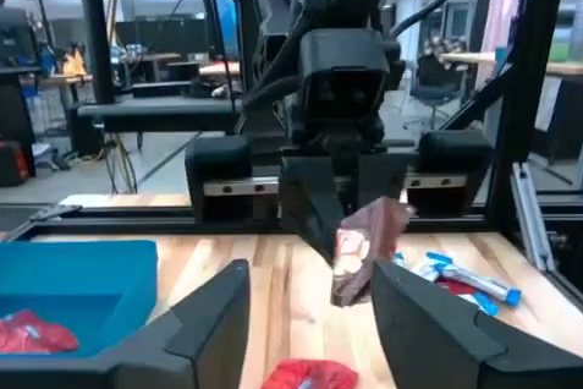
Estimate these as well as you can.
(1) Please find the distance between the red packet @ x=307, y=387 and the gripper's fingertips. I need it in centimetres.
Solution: 25.1
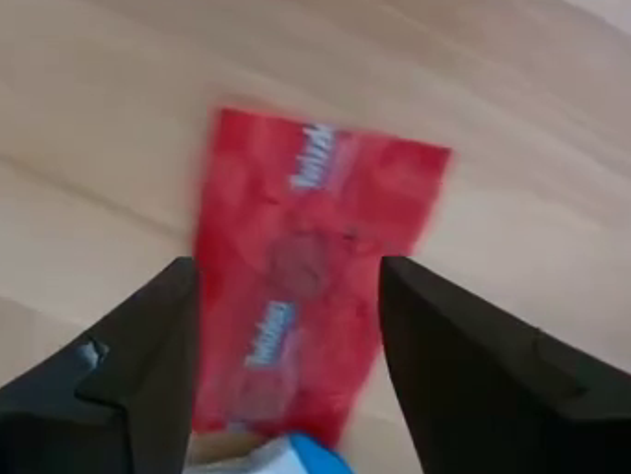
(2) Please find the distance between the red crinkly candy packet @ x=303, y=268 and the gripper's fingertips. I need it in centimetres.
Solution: 5.4
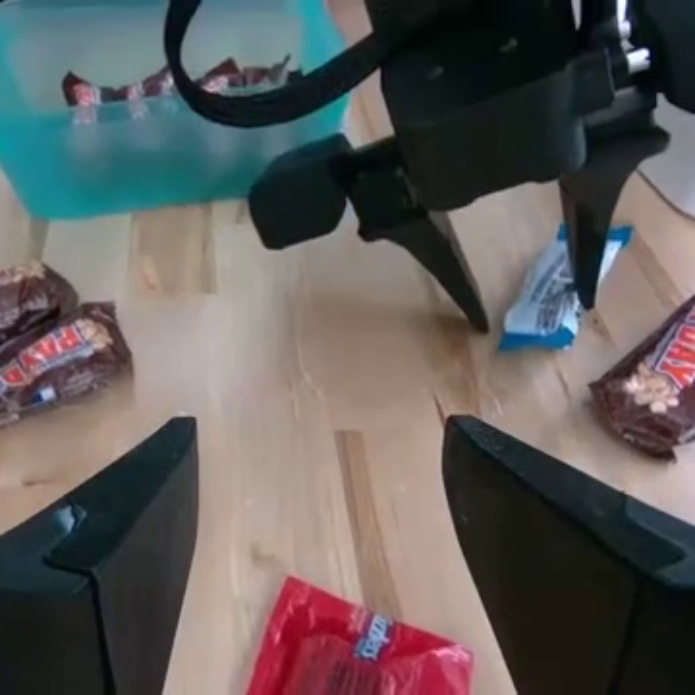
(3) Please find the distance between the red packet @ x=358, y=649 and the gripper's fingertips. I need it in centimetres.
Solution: 11.6
